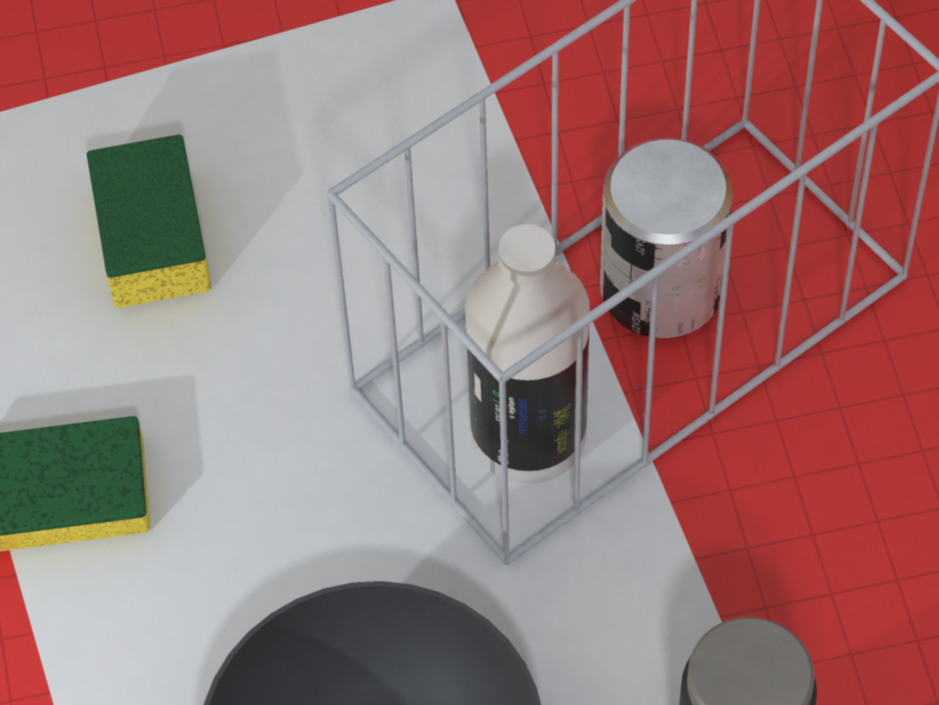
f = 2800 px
Prompt: Looking at this photo, what's the depth of the spot at pixel x=925, y=501 (m)? Reply in plain English.
Response: 1.62 m.

Prompt: How far away from the viewer does the sponge at x=148, y=221 sit (m)? Reply in plain English.
Response: Looks like 1.68 m.

Prompt: Give me the range from the camera to the bottle at x=507, y=334. Report lengths in m. Reply in plain English.
Response: About 1.51 m from the camera.

Prompt: Looking at this photo, what's the depth of the can at x=656, y=224 (m)? Reply in plain English.
Response: The depth is 1.59 m.

